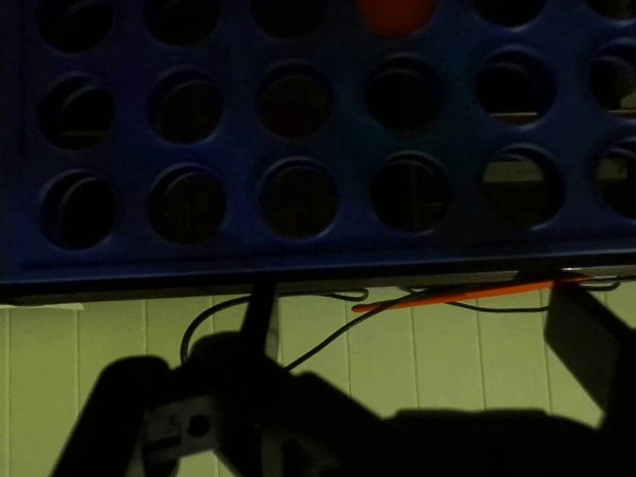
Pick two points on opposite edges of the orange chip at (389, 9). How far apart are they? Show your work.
True size ≈ 2.4 cm
Edges: (359, 9), (433, 9)
Size in pixels = 433 − 359 = 74 px
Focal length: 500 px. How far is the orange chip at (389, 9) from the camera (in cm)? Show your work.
Depth = focal length × true size ÷ size in pixels = 500 × 2.4 ÷ 74 = 16.2 cm
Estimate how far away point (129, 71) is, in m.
0.163
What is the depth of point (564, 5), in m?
0.162
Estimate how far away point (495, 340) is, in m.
0.624
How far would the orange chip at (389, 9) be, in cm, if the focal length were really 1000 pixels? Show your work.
Depth = focal length × true size ÷ size in pixels = 1000 × 2.4 ÷ 74 = 32.4 cm
